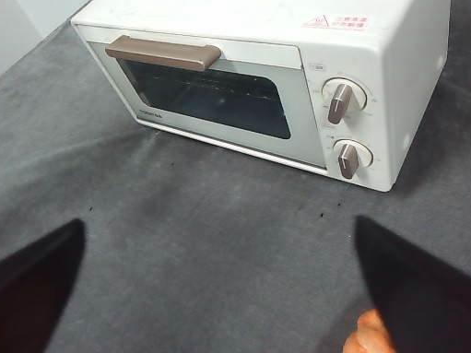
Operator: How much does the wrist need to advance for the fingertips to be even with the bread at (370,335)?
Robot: That'd be 5.1in.
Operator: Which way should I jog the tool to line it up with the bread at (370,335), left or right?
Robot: That's right.
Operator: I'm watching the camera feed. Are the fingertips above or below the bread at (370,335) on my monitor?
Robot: In the camera image, the fingertips are above the bread at (370,335).
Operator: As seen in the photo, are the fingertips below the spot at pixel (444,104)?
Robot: Yes.
